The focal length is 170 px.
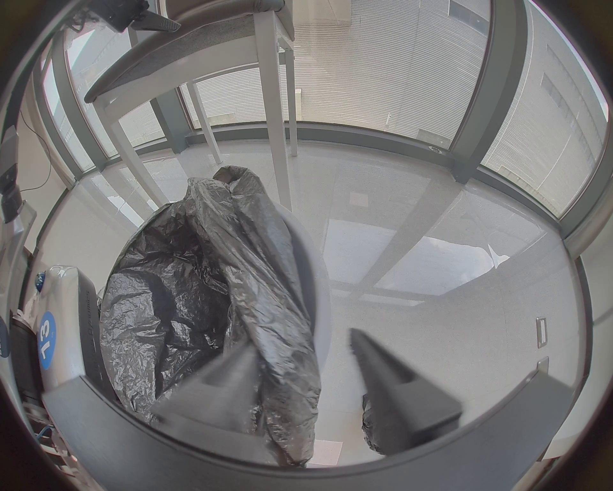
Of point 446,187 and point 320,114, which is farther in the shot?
point 320,114

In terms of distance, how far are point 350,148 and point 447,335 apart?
2.436 ft

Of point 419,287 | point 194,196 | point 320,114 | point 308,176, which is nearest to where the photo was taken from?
point 194,196

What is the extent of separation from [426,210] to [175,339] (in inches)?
25.52

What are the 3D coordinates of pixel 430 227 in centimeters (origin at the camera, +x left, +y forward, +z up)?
(-37.0, 41.5, 5.4)

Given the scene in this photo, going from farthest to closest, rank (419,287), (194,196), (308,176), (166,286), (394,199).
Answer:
1. (308,176)
2. (394,199)
3. (419,287)
4. (166,286)
5. (194,196)

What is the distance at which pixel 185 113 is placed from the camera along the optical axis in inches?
26.01

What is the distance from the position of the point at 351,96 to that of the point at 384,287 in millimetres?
752

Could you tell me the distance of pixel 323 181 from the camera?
52.5 cm

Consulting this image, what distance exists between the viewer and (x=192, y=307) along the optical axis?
16.4cm

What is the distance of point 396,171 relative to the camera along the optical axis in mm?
558

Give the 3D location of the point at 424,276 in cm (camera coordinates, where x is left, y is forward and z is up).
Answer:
(-28.7, 33.9, -7.3)

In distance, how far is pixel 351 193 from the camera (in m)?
0.491

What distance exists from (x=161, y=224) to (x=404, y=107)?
89.2 centimetres

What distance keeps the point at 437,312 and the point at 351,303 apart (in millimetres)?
204

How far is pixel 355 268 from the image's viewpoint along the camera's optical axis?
360mm

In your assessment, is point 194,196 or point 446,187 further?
point 446,187

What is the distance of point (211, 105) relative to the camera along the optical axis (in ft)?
2.113

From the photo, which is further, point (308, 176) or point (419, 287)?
point (308, 176)

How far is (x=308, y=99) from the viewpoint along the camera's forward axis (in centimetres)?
58.7

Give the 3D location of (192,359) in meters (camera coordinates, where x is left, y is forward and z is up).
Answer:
(0.110, 0.121, -0.111)

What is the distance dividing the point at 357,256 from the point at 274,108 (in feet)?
1.090

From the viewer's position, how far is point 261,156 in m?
0.630
